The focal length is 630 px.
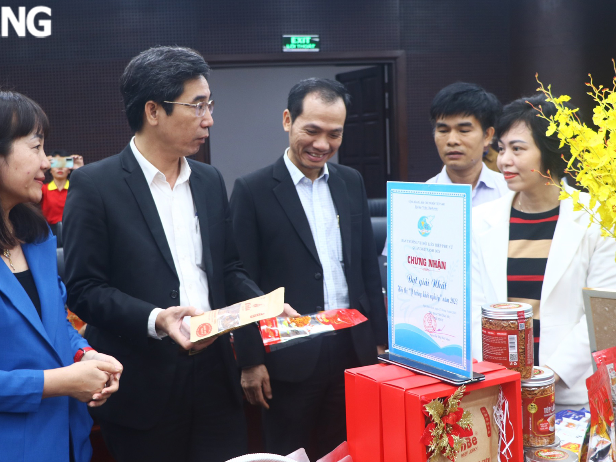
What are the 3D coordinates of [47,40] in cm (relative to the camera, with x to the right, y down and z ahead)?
(-278, -203, 658)

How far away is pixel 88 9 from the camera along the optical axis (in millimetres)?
6615

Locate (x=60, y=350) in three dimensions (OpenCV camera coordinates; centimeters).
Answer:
(-60, 29, 150)

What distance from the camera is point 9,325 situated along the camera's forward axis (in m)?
1.39

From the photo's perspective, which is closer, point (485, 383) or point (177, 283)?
point (485, 383)

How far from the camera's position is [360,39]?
23.5 ft

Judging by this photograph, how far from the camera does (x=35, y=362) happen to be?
142 cm

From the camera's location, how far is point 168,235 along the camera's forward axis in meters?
1.84

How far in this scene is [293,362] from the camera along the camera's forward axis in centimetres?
214

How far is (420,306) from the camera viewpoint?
115 centimetres

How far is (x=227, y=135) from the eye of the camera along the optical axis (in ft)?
30.5

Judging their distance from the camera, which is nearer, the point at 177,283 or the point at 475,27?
the point at 177,283

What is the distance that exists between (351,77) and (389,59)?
0.81 metres

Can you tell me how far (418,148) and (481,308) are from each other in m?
6.31

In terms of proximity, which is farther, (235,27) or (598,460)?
(235,27)

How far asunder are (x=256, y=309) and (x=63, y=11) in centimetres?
627

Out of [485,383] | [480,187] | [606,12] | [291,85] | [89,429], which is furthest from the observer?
[291,85]

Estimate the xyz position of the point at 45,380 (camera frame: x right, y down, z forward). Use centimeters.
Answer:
(-58, 33, 136)

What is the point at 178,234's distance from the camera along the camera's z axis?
6.08 feet

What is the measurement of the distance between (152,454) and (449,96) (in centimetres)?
199

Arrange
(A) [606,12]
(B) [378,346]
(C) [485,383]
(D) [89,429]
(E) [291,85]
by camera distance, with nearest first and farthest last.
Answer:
(C) [485,383]
(D) [89,429]
(B) [378,346]
(A) [606,12]
(E) [291,85]

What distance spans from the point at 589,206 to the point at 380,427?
2.23 feet

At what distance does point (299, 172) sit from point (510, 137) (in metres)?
0.73
